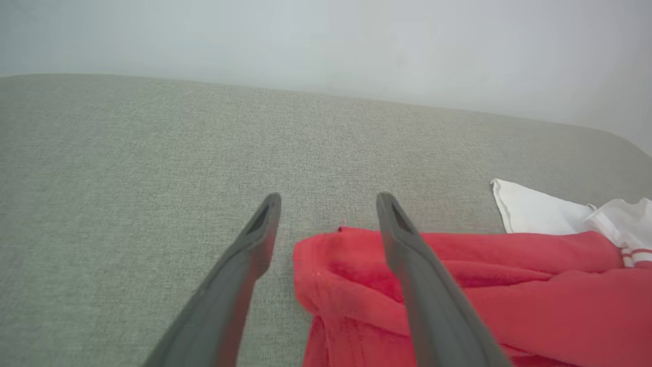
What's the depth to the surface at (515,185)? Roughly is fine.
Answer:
Roughly 243mm.
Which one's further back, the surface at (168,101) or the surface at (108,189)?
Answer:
The surface at (168,101).
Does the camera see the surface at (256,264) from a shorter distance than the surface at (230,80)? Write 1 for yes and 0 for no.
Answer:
1
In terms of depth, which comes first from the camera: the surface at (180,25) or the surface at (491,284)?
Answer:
The surface at (491,284).
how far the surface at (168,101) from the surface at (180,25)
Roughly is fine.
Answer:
Roughly 203mm.
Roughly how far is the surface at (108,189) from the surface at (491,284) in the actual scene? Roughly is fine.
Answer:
Roughly 272mm.
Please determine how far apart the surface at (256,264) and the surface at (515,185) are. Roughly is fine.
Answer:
Roughly 272mm.
